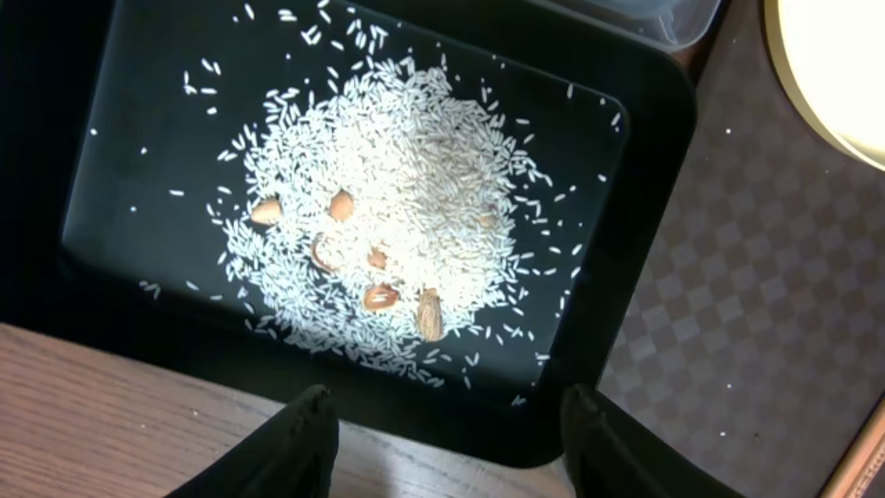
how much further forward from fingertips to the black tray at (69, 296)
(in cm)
Approximately 10.9 centimetres
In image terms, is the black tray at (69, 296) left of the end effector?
Yes
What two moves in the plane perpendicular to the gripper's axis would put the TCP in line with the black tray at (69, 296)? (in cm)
Left by 17.9 centimetres, down by 4.1 centimetres
